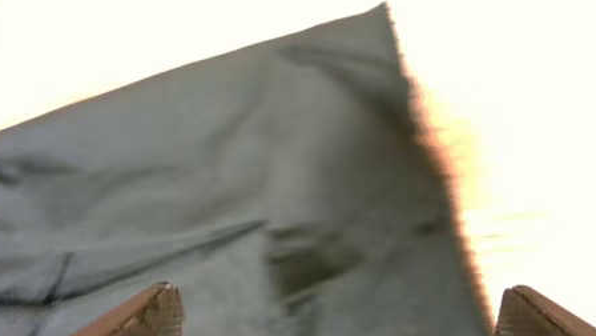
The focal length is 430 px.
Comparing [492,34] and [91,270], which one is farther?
[91,270]

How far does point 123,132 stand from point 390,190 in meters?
0.16

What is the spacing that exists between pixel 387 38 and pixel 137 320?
18.4 centimetres

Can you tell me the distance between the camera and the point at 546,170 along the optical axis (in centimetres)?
21.1

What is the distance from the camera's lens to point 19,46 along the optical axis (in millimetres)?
278

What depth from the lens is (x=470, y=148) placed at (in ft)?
0.72

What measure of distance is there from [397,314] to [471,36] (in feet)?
0.52

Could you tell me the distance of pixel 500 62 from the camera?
207mm

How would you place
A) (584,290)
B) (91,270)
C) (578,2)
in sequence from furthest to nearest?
(91,270), (584,290), (578,2)

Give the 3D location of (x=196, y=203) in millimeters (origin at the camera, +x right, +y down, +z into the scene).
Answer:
(-60, 21, 267)

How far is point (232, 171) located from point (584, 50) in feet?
0.65

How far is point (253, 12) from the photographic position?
0.23m

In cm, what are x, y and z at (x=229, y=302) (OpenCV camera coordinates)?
(-4.1, 8.2, 27.5)

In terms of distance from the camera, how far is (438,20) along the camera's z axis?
0.21 metres

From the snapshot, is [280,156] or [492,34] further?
[280,156]

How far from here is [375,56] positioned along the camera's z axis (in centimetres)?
22.2

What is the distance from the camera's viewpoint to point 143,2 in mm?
251

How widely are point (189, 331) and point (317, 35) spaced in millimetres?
200

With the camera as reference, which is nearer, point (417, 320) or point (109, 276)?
point (417, 320)

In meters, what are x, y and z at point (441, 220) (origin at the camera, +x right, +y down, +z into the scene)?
(0.078, 0.029, 0.231)

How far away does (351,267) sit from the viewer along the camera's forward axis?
0.25 metres

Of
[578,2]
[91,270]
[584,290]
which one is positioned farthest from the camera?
[91,270]
